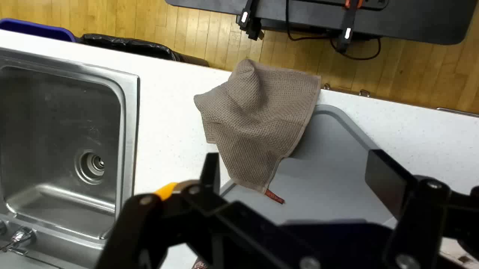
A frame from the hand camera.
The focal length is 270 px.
1. What's the actual width across the brown waffle-weave towel?
a) 115.8 cm
b) 38.1 cm
c) 21.9 cm
d) 66.4 cm
c
